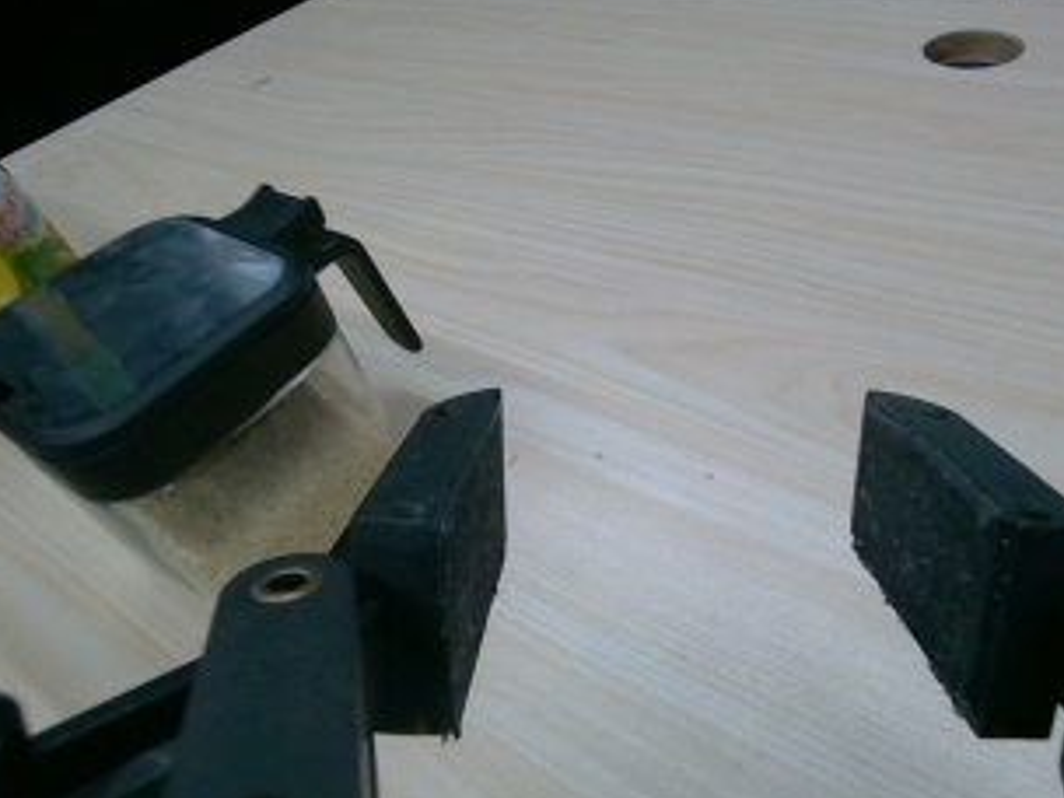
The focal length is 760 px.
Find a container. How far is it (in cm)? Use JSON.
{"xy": [152, 376], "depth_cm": 16.5}
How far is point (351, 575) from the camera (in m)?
0.068
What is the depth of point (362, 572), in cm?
7.1
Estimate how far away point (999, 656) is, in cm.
7.2
